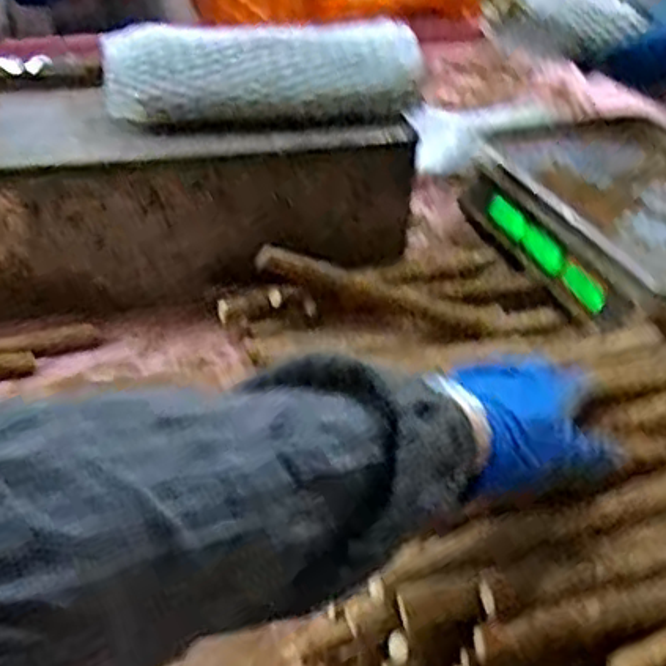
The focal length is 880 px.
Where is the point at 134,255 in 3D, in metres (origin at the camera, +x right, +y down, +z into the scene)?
(-0.193, -0.075, 0.857)

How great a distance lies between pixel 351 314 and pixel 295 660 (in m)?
0.34

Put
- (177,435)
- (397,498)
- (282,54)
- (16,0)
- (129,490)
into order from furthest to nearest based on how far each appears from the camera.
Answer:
(16,0) → (282,54) → (397,498) → (177,435) → (129,490)

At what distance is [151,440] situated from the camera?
0.30m

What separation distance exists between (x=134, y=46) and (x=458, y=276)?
0.38 meters

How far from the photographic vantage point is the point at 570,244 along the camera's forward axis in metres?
0.90

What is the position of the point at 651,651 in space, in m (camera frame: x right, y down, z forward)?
(0.177, 0.177, 0.496)

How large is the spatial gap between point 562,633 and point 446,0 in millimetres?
1117

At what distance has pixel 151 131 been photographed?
81.6cm

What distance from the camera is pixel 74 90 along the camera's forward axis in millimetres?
901

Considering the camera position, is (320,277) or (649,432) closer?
(649,432)

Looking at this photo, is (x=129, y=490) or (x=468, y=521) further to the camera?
(x=468, y=521)

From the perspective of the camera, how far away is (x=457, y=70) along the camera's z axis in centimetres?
143.0

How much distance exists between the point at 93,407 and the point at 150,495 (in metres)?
0.04

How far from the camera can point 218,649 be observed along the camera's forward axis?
1.882 ft

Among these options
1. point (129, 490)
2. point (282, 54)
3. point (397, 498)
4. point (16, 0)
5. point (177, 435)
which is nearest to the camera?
point (129, 490)

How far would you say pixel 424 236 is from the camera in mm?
1016

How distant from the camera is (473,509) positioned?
1.745ft

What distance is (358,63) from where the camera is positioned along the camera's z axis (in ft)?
2.67

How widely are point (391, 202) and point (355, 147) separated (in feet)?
0.26

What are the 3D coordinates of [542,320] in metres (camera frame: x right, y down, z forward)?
(0.198, -0.012, 0.843)

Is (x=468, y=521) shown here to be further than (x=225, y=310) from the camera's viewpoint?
No

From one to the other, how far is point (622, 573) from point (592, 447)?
7.5 cm
